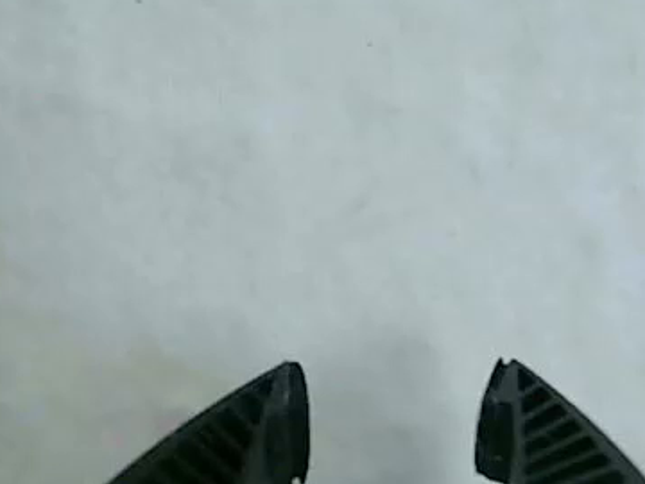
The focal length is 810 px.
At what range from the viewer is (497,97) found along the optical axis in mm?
225

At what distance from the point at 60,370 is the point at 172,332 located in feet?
0.10

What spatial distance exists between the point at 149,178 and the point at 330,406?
0.07 meters

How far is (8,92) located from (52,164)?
2.2 centimetres

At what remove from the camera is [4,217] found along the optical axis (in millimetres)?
212

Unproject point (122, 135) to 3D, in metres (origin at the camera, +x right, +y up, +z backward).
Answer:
(-0.051, 0.027, -0.217)

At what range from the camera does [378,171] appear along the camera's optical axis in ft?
0.72

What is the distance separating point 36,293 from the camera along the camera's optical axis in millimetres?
210

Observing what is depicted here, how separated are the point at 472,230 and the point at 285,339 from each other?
5.9 cm

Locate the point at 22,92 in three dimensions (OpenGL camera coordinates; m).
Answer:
(-0.076, 0.038, -0.218)

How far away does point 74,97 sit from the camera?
0.714 ft

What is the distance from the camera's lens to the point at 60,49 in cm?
21.9

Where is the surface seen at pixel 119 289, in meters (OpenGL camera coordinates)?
(-0.052, -0.012, -0.211)

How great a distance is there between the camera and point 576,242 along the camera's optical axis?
0.720ft

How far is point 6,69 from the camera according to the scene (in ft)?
0.72

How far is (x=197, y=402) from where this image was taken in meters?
0.20

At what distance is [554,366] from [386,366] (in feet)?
0.15

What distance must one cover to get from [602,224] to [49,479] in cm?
16.0
